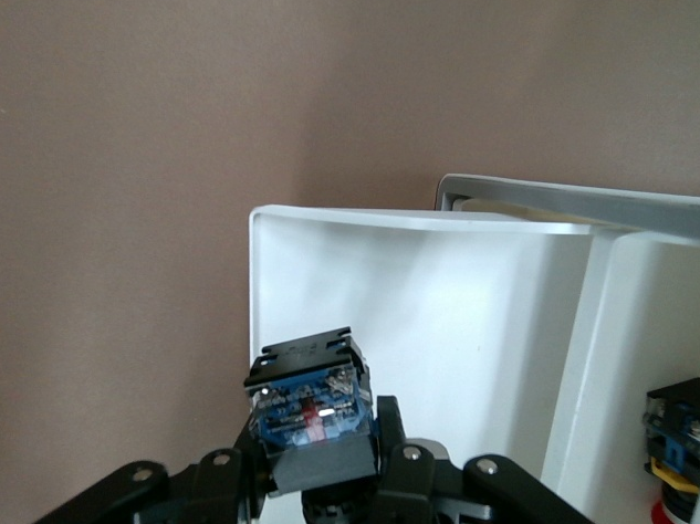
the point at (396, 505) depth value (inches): 3.5
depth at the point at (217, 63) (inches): 10.2
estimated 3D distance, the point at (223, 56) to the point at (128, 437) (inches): 10.3
